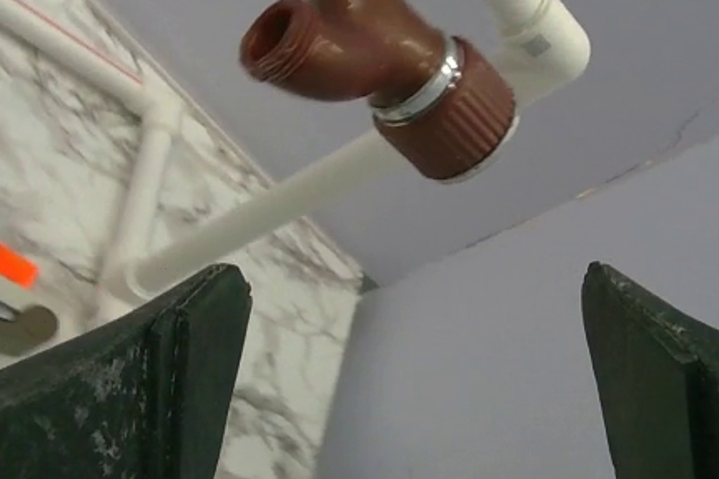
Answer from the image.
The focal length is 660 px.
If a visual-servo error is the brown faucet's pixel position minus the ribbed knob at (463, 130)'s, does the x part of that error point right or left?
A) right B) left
B

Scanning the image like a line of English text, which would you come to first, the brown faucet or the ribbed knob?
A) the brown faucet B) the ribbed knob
A

